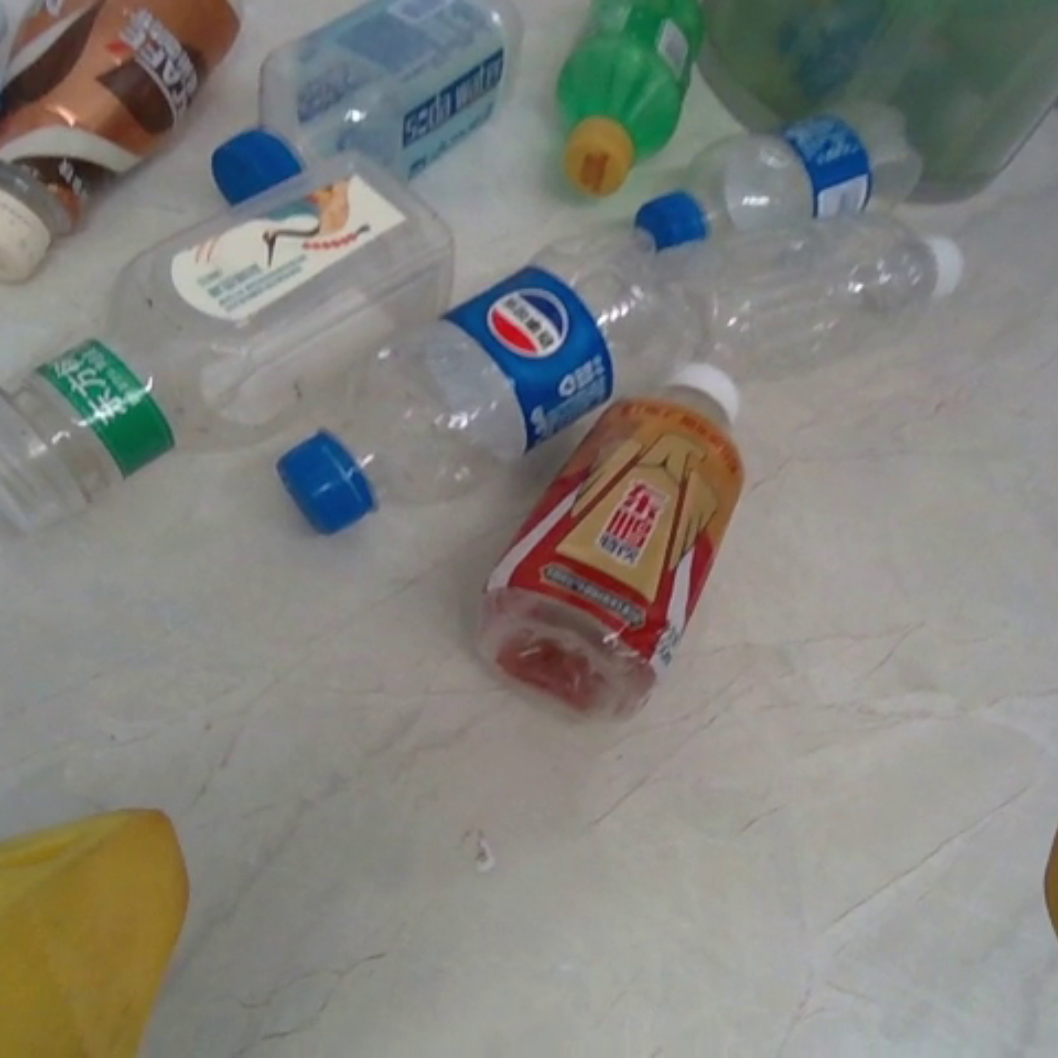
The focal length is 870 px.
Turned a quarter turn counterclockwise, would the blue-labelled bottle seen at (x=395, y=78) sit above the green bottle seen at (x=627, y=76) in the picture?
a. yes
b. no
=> b. no
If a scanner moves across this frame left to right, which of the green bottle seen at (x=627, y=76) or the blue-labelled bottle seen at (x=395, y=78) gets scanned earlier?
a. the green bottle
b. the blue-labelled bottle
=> b. the blue-labelled bottle
